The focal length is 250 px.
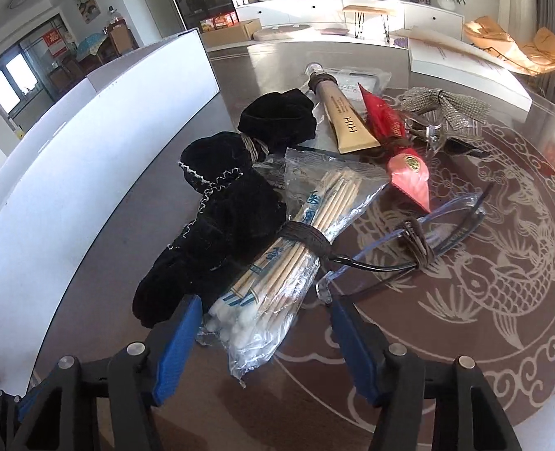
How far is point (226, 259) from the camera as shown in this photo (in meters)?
0.127

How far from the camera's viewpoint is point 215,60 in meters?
0.430

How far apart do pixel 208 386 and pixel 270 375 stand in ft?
0.122

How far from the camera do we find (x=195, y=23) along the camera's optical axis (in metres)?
2.370

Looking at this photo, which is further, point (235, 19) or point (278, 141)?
point (235, 19)

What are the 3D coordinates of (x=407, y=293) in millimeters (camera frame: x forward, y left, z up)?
(129, -76, -38)

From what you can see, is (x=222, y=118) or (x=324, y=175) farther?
(x=222, y=118)

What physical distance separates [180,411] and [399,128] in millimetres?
246

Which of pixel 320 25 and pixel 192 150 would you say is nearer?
pixel 192 150

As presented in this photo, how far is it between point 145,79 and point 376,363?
293mm

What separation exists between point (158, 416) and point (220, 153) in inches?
6.80

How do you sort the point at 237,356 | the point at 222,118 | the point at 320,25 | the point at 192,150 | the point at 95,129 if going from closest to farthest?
the point at 237,356
the point at 192,150
the point at 95,129
the point at 222,118
the point at 320,25

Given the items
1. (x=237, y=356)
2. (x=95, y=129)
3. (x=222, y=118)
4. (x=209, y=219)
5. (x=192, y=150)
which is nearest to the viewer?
(x=237, y=356)

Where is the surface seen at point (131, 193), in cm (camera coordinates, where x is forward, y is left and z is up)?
(23.0, 14.9, 3.4)

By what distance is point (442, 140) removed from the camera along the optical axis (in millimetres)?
157

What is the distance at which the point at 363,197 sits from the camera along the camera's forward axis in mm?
151

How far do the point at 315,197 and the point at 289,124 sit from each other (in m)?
0.059

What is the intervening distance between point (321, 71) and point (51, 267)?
330 millimetres

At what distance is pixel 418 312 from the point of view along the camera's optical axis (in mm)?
122

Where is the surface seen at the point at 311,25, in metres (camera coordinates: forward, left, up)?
(2.057, -0.390, 2.119)

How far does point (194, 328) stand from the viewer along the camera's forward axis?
10.1cm

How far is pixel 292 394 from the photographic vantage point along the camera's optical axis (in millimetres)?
111

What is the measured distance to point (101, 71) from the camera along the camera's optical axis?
30.7 centimetres
